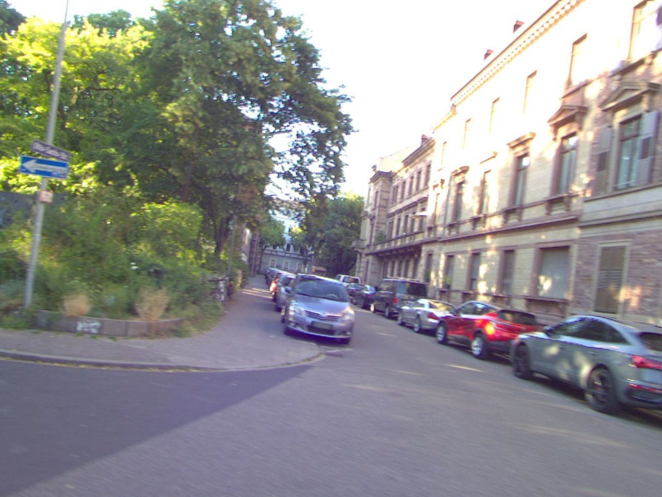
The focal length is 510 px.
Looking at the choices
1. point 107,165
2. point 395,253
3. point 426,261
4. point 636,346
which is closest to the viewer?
point 636,346

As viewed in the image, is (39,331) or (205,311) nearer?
(39,331)

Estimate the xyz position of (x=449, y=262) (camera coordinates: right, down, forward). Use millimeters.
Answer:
(6934, 788, 30507)

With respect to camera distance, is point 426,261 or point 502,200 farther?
point 426,261

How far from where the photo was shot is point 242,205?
55.7ft

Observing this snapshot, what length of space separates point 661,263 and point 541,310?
583 cm

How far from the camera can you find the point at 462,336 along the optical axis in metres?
15.6

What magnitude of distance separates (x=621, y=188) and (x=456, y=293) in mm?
12183

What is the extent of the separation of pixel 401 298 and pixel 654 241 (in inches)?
455

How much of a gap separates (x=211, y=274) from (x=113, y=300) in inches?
252

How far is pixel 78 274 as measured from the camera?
966 centimetres

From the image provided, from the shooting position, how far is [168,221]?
1569 centimetres

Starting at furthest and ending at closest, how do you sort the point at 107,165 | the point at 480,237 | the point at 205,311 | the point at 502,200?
the point at 480,237 → the point at 502,200 → the point at 107,165 → the point at 205,311

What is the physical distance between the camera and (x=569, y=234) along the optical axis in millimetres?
19037

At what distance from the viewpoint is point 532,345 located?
38.0ft

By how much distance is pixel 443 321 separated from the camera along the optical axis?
1732 centimetres

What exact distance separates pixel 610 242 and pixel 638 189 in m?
1.78

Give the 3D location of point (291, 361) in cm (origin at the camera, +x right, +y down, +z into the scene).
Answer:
(-74, 203, 936)

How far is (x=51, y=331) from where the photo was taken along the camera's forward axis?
328 inches

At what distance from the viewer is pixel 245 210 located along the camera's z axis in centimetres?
1707

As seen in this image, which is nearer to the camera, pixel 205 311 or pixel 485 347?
pixel 205 311

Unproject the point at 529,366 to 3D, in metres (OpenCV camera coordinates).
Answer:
(4.41, 2.54, 11.60)

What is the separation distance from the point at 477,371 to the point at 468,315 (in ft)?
12.9
